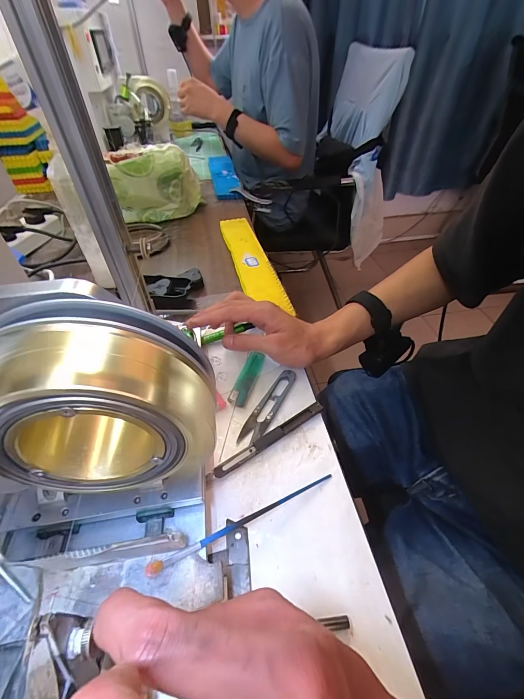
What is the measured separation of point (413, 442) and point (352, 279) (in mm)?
1557

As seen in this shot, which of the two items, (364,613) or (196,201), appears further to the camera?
(196,201)

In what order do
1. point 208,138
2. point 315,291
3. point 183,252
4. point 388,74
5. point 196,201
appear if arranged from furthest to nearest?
point 315,291
point 208,138
point 388,74
point 196,201
point 183,252

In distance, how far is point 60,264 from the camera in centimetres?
55.3

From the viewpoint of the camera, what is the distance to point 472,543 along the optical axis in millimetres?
340

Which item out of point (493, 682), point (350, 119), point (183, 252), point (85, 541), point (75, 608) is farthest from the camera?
point (350, 119)

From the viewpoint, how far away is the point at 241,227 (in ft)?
2.08

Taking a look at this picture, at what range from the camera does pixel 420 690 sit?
0.20 meters

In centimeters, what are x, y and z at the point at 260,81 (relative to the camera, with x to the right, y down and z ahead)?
(-0.4, -63.7, 74.5)

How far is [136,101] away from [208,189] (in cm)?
33.7

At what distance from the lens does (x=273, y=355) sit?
0.35 meters

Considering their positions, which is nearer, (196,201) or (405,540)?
(405,540)

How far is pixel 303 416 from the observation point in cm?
33.2

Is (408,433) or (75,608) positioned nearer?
(75,608)

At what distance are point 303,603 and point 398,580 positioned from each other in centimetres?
14.7

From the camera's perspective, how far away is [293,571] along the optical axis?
241mm

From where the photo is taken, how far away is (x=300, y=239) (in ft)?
3.57

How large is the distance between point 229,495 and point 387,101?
1.04 m

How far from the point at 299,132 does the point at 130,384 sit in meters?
0.93

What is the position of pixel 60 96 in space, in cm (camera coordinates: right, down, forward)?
(-13.6, -17.1, 21.2)

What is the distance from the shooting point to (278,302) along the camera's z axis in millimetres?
472

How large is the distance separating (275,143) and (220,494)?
0.87 m

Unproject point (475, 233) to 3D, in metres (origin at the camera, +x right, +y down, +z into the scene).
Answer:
(0.197, -0.107, 0.291)
